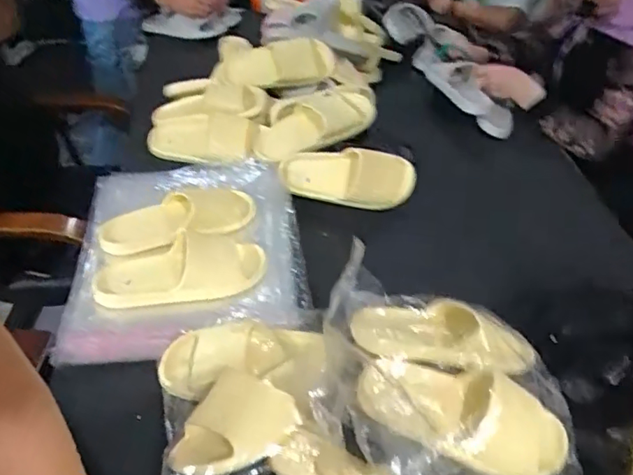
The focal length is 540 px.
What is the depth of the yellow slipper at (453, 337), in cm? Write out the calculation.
Edges: (351, 316), (535, 352)
Physical size parallel to the image plane ≈ 23.1 cm
Size in pixels = sqrt((535 - 351)^2 + (352 - 316)^2) = 187 px
Distance from the camera = focal length * physical size / size in pixels = 540 * 23.1 / 187 = 66.7 cm
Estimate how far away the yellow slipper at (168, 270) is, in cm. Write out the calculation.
Edges: (93, 277), (266, 260)
Physical size parallel to the image plane ≈ 27.2 cm
Size in pixels = sqrt((266 - 93)^2 + (277 - 260)^2) = 174 px
Distance from the camera = focal length * physical size / size in pixels = 540 * 27.2 / 174 = 84.4 cm
